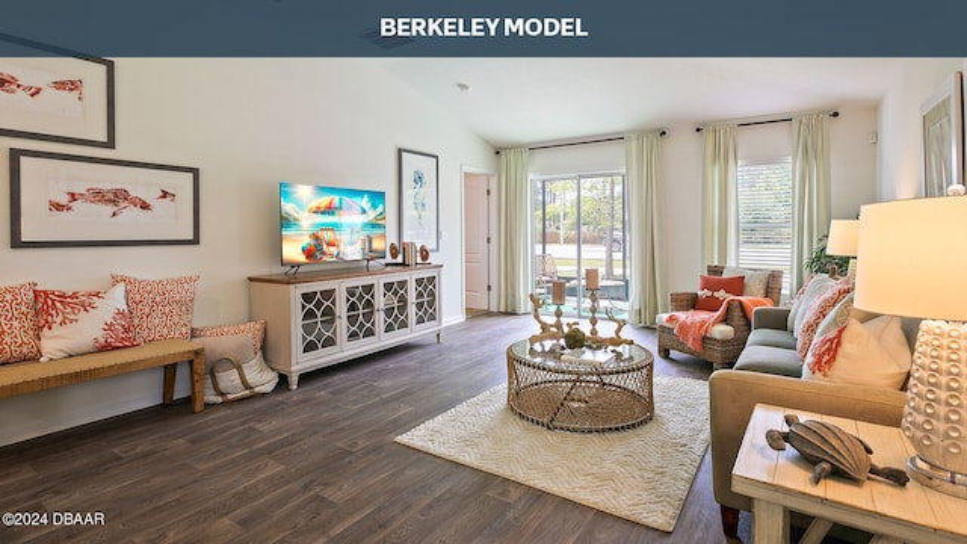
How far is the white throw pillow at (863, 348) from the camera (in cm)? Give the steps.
Edges: (805, 358), (911, 358)
Real span ~ 37.9 cm
Span in pixels = 911 - 805 = 106 px
Focal length ~ 500 px
Depth = focal length * real span / span in pixels = 500 * 37.9 / 106 = 178.8 cm
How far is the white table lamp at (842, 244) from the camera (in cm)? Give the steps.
Edges: (852, 219), (848, 276)
Real span ~ 39.2 cm
Span in pixels = sqrt((852 - 848)**2 + (276 - 219)**2) = 57 px
Depth = focal length * real span / span in pixels = 500 * 39.2 / 57 = 343.9 cm
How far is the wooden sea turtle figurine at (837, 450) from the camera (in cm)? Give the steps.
Edges: (783, 416), (909, 481)
Real span ~ 36.1 cm
Span in pixels = sqrt((909 - 783)**2 + (481 - 416)**2) = 142 px
Depth = focal length * real span / span in pixels = 500 * 36.1 / 142 = 127.1 cm
